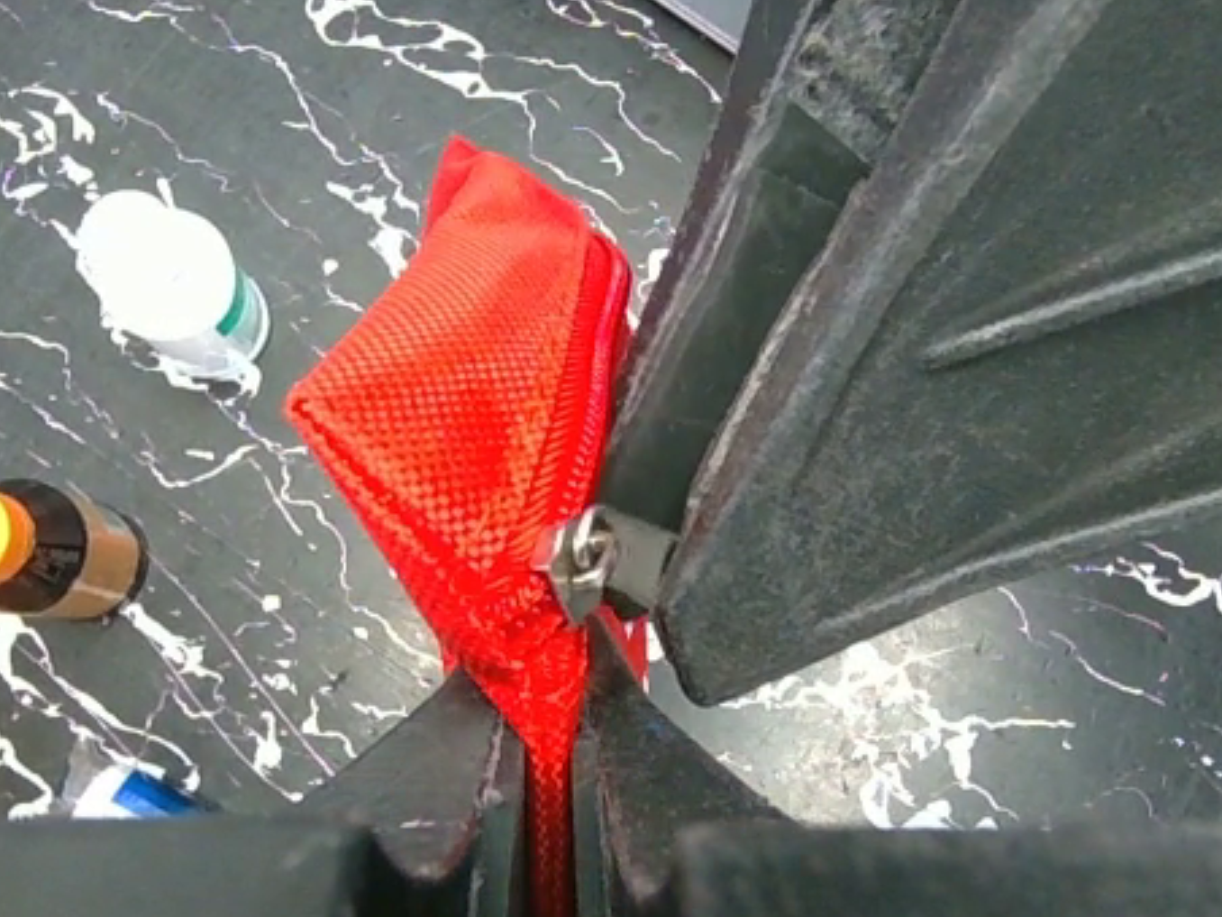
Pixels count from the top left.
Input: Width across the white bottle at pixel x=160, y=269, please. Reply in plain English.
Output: The white bottle at pixel x=160, y=269 is roughly 4.3 cm across.
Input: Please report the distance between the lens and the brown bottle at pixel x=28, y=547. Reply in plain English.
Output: Measured from the camera, the brown bottle at pixel x=28, y=547 is 32.1 cm away.
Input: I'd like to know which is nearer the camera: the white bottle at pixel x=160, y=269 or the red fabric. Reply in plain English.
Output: Of the white bottle at pixel x=160, y=269 and the red fabric, the shallower in depth is the red fabric.
